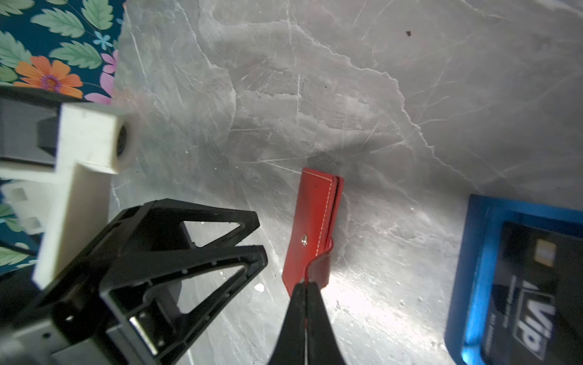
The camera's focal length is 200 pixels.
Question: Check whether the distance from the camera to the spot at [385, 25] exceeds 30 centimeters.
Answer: no

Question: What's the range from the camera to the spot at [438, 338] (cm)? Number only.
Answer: 15.4

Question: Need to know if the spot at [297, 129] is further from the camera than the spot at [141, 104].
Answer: no

